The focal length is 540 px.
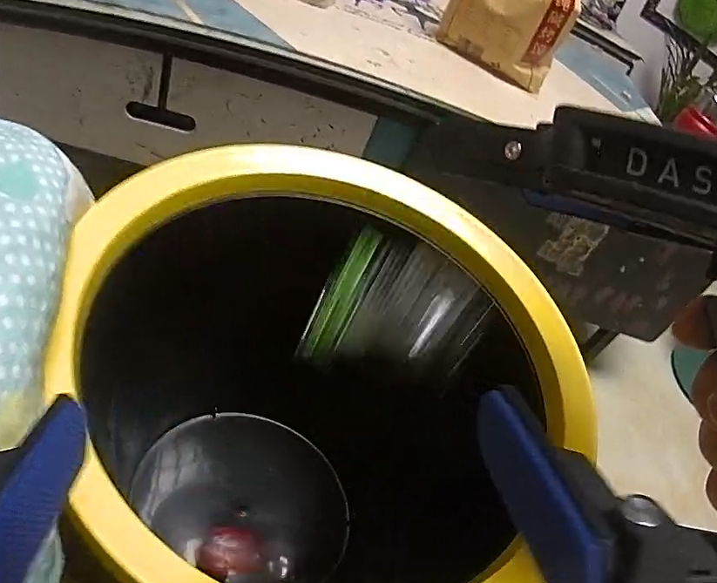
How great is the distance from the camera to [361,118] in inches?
26.73

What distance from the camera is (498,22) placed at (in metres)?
0.725

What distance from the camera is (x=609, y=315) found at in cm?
91.9

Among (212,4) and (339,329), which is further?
(212,4)

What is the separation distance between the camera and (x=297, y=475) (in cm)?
44.9

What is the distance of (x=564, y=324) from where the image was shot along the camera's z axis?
0.953 ft

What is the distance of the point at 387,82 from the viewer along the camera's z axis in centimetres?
63.5

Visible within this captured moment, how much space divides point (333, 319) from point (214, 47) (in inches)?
16.54

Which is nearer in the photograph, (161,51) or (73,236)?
(73,236)

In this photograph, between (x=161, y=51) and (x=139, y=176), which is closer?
(x=139, y=176)

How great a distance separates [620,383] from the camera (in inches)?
42.39

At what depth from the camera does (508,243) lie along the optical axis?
801 millimetres

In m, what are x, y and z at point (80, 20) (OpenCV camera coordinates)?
(-0.352, -0.355, 0.566)

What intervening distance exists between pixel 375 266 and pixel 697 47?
2.334 m

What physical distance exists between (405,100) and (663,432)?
36.05 inches

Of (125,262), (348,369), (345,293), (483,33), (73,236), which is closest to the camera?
(73,236)

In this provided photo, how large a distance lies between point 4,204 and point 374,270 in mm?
241

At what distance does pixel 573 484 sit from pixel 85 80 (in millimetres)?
773

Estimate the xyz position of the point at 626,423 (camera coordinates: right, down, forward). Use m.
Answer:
(0.570, 0.278, 1.004)

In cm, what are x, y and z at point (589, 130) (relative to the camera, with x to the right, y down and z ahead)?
(5.7, -3.7, 11.7)

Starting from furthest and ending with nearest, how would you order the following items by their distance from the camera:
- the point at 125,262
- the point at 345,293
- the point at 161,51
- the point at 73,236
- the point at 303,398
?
the point at 161,51 > the point at 303,398 > the point at 345,293 > the point at 125,262 > the point at 73,236

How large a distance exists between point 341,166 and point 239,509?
0.935ft

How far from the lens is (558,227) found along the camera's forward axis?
775 millimetres
